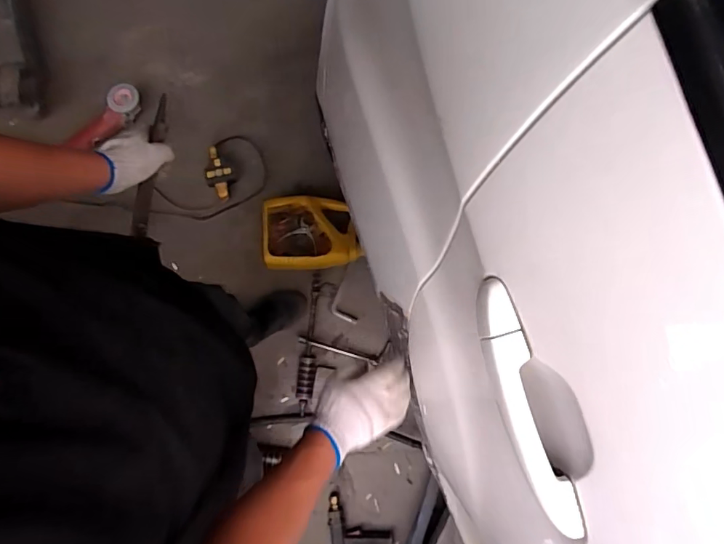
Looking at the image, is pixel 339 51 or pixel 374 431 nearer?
pixel 374 431

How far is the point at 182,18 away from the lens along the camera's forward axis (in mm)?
1772

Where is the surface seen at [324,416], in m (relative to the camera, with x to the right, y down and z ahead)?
(-0.046, 0.179, 0.586)

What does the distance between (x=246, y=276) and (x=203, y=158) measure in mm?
416

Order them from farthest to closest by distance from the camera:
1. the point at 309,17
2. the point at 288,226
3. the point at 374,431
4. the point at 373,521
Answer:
the point at 309,17 → the point at 288,226 → the point at 373,521 → the point at 374,431

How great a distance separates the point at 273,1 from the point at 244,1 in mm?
109

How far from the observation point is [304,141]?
1.50m

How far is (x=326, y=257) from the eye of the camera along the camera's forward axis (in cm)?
135.8

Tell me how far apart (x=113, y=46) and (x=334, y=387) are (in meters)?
1.83

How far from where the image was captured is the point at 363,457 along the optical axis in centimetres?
134.3

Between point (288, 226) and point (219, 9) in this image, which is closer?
point (288, 226)

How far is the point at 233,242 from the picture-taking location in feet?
4.65

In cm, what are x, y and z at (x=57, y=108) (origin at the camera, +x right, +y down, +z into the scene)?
(-93.4, -50.2, 144.7)

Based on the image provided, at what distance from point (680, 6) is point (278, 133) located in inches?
52.98

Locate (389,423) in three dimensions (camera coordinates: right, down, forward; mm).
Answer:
(35, 197, 613)

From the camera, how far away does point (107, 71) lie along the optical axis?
1.66 m

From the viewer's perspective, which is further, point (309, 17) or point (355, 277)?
point (309, 17)

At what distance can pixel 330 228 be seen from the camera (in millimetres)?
1415

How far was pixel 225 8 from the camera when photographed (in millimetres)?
1719

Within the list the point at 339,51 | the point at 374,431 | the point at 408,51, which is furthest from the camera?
the point at 339,51

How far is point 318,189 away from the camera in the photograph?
146.3cm

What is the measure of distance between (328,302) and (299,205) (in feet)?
0.98

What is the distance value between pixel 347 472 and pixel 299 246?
2.184 feet
